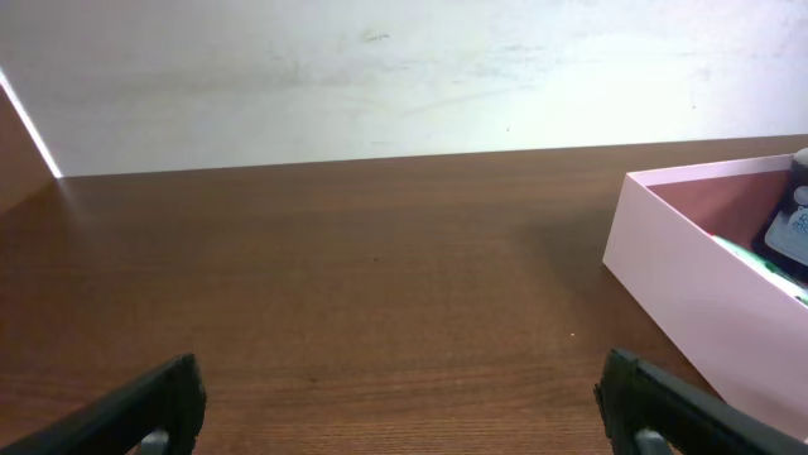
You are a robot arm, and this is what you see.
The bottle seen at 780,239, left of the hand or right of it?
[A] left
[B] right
[B]
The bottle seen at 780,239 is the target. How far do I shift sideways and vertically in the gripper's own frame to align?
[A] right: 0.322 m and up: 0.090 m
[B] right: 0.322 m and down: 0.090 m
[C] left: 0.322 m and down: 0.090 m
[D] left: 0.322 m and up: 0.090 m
[B]
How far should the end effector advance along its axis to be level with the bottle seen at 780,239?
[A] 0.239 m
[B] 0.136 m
[A]
